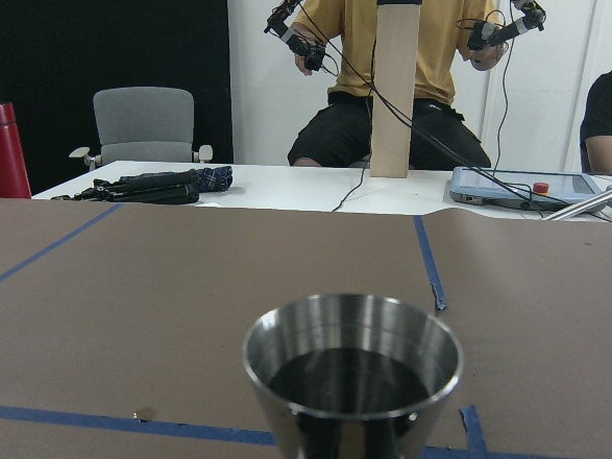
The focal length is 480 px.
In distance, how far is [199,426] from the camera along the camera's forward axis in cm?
27.9

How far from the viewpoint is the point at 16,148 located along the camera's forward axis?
0.756m

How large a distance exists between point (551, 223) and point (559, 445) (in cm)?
39.1

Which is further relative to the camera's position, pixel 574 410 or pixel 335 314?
pixel 574 410

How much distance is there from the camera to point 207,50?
226.5 centimetres

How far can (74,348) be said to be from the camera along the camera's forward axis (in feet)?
1.156

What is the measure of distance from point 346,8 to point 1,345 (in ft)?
4.848

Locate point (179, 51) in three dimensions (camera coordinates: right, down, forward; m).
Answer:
(-0.586, -0.827, 2.271)

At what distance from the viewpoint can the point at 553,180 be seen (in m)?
1.078

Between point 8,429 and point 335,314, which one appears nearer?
point 335,314

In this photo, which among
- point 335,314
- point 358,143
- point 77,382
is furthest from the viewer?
point 358,143

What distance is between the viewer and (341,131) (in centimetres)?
142.5

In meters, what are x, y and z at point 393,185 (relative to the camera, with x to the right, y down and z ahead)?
(0.208, -0.105, 1.155)

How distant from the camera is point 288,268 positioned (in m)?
0.479

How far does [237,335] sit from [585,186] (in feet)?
3.062

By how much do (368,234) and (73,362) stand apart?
341 millimetres

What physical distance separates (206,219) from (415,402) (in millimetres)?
450

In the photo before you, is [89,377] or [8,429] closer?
[8,429]

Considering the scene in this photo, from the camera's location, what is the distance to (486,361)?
1.107ft

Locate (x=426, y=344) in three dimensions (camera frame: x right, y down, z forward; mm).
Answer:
(55, 52, 219)

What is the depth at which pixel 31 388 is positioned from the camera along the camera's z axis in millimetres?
310

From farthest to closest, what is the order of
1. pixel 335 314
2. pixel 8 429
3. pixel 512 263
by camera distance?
pixel 512 263, pixel 8 429, pixel 335 314

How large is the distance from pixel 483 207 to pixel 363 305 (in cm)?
83.2
